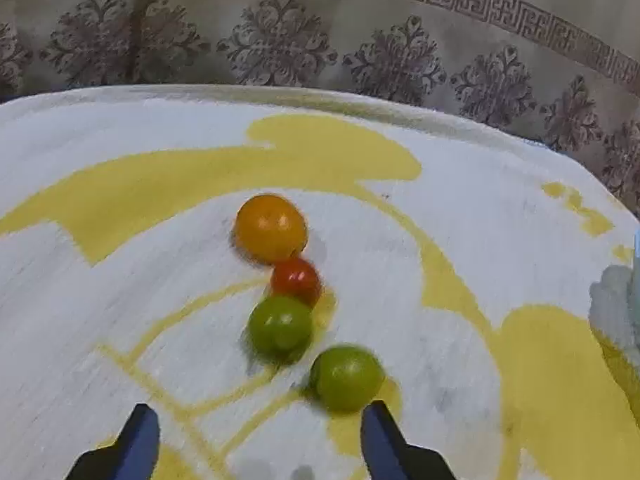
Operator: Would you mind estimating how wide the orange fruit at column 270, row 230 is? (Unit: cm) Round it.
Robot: 4 centimeters
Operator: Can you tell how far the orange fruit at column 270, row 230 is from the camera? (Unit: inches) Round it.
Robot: 9 inches
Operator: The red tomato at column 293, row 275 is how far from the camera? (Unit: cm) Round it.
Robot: 21 centimeters
